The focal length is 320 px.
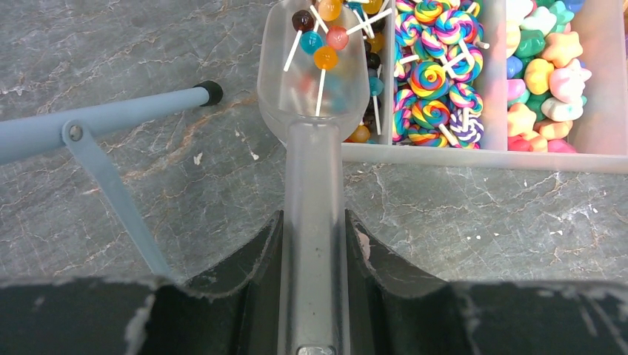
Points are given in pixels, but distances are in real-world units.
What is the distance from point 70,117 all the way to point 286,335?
116 mm

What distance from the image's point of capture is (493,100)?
212 millimetres

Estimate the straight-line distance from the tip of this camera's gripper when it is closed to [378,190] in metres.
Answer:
0.11

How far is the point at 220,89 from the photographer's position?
260 millimetres

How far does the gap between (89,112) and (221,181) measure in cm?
13.0

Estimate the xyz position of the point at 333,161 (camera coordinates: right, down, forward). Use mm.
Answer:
(6, -7, 138)

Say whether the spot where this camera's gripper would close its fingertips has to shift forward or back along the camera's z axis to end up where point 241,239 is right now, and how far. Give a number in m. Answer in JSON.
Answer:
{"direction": "forward", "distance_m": 0.102}

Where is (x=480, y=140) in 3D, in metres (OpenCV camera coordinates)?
(0.111, -0.026, 0.219)

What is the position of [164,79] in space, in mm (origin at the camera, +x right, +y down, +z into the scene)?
(-133, -85, 274)

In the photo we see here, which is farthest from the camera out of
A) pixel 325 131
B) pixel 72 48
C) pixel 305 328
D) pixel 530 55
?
pixel 72 48

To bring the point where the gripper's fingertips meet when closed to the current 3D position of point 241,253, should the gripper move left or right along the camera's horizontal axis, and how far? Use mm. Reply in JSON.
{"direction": "left", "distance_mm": 21}

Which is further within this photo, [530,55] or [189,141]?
[189,141]

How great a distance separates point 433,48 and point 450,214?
0.12 meters

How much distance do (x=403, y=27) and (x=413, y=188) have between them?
4.64 inches

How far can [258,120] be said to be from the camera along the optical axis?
26.4 centimetres

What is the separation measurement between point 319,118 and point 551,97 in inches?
7.14

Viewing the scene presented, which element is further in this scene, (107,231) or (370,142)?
(107,231)

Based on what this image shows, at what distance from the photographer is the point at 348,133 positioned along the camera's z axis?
161 millimetres

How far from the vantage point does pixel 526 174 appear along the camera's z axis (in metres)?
0.24

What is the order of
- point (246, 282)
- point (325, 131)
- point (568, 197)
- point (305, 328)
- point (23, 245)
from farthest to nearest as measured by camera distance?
point (23, 245)
point (568, 197)
point (325, 131)
point (305, 328)
point (246, 282)

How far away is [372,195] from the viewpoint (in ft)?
0.82

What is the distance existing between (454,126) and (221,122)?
0.18 meters

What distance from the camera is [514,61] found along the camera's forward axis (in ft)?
0.72

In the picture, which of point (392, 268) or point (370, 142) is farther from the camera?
point (370, 142)

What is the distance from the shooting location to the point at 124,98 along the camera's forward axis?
0.898 feet

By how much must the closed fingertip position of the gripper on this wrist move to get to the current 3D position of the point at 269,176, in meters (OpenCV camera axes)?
(-0.037, -0.020, 0.108)

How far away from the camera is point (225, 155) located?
0.26 m
